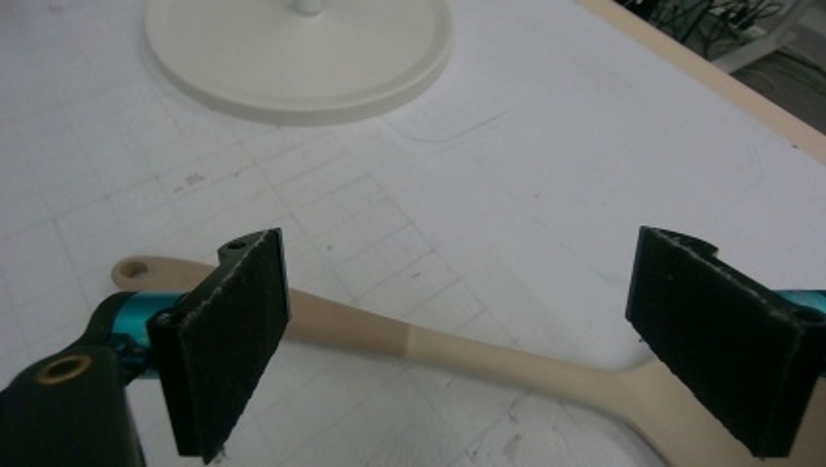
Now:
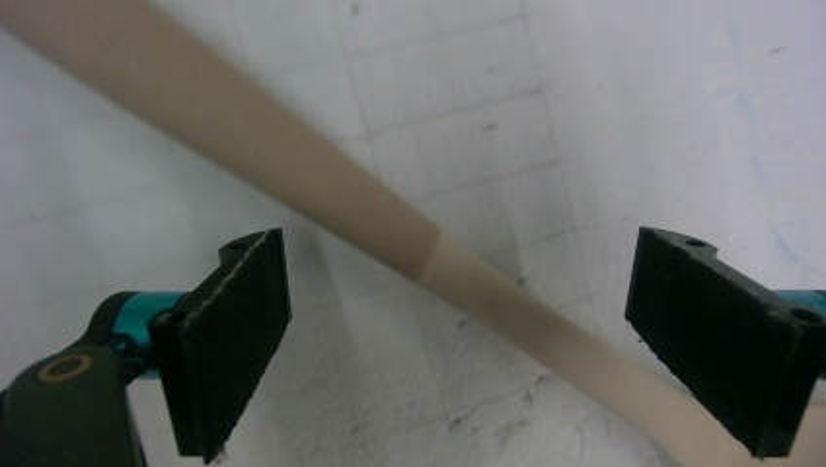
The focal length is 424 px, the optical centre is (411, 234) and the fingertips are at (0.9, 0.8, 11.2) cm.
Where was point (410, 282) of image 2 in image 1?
[401, 361]
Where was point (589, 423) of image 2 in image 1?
[560, 421]
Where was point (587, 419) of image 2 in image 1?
[557, 419]
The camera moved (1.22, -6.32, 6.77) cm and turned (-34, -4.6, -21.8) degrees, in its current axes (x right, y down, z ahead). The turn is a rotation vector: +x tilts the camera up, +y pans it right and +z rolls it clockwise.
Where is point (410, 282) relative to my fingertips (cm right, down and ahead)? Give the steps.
In image 1: (401, 361)
Lens distortion: small
Corrected for the turn = (401, 361) rotated by (34, 4.6, 21.8) degrees = (438, 102)
Shift in y = 102 - 282 = -180 px
Pixels from centre = 102 - 234 = -132 px
Depth = (focal length · move down - pixels from centre · move ahead) / shift = (424 · (-6.32) - (-132) · 6.77) / (-180) = (-2679.68 - (-893.64)) / (-180) = -1786.04 / (-180) = 9.9 cm
Right of the camera = (x - centre x) · depth / focal length = (410 - 411) · 9.9 / 424 = 0.0 cm
Down from the camera = (y - centre y) · depth / focal length = (282 - 234) · 9.9 / 424 = 1.1 cm
Offset = (right, down, depth) - fingertips = (0.0, 1.1, 9.9) - (0.9, 0.8, 11.2) = (-0.9, 0.3, -1.3) cm
Between the fingers? yes
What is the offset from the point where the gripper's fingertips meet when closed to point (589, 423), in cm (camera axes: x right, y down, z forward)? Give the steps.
In image 1: (560, 421)
Lens distortion: small
Corrected for the turn = (560, 421) rotated by (34, 4.6, 21.8) degrees = (553, 209)
Shift in y = 209 - 423 = -214 px
Pixels from centre = 209 - 234 = -25 px
Depth = (focal length · move down - pixels from centre · move ahead) / shift = (424 · (-6.32) - (-25) · 6.77) / (-214) = (-2679.68 - (-169.25)) / (-214) = -2510.43 / (-214) = 11.7 cm
Right of the camera = (x - centre x) · depth / focal length = (589 - 411) · 11.7 / 424 = 4.9 cm
Down from the camera = (y - centre y) · depth / focal length = (423 - 234) · 11.7 / 424 = 5.2 cm
Offset = (right, down, depth) - fingertips = (4.9, 5.2, 11.7) - (0.9, 0.8, 11.2) = (4.0, 4.4, 0.5) cm
Between the fingers? no
